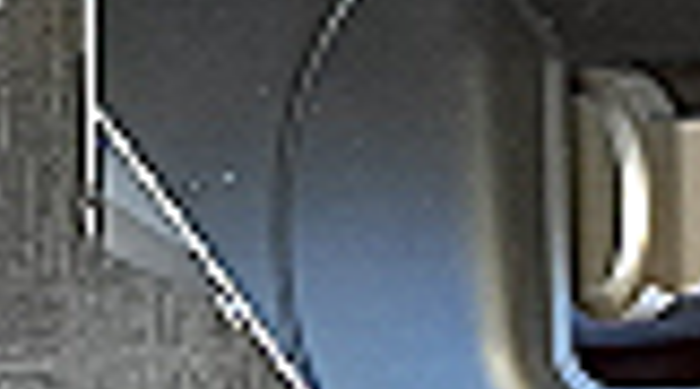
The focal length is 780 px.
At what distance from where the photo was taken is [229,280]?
38.7 centimetres

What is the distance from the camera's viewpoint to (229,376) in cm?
71.9

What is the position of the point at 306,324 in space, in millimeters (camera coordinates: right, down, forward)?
(-22, 66, 395)

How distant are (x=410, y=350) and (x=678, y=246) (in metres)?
0.149

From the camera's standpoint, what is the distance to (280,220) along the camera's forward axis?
1.296 ft

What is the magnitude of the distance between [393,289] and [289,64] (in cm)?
12.8

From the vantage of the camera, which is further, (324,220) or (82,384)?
(82,384)

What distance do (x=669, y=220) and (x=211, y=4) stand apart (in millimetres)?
241

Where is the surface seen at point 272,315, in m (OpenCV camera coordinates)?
(-0.039, 0.061, 0.391)

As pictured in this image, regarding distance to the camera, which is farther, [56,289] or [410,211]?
[56,289]

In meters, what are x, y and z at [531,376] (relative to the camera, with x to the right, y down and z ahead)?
(0.095, 0.095, 0.405)

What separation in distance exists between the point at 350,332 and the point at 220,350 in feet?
1.137

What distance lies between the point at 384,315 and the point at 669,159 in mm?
162

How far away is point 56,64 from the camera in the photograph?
667 millimetres

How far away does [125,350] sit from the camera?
0.699 m

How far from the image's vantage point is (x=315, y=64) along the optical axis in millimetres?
400

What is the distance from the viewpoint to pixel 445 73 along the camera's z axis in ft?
1.359

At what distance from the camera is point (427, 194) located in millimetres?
408

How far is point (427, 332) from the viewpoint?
0.404m

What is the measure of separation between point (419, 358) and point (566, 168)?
0.404 feet

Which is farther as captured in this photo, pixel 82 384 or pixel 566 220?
pixel 82 384
